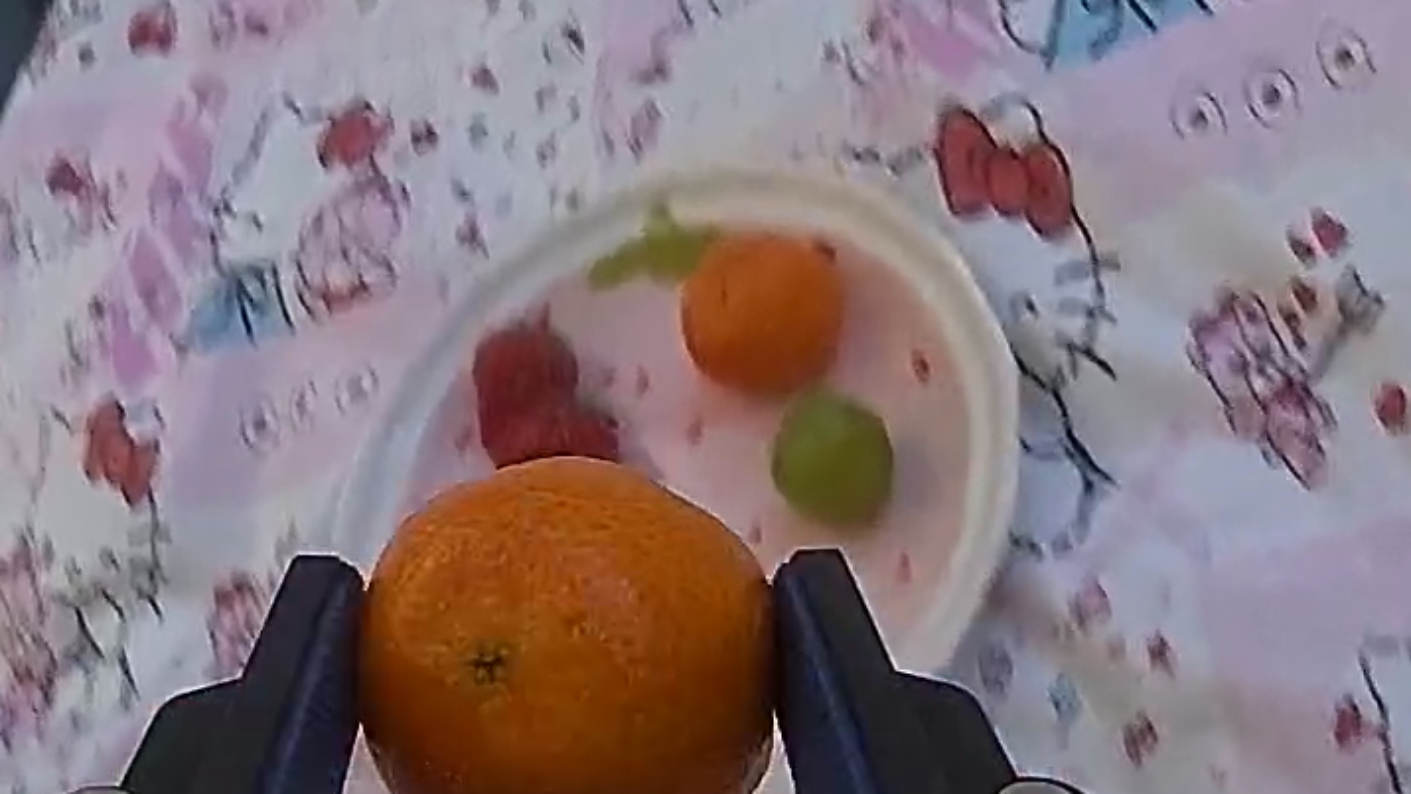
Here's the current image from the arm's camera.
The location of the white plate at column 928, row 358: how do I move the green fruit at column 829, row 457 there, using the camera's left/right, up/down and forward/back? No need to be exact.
Right 3 cm, then up 2 cm, then forward 2 cm.
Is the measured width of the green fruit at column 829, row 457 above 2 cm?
Yes.
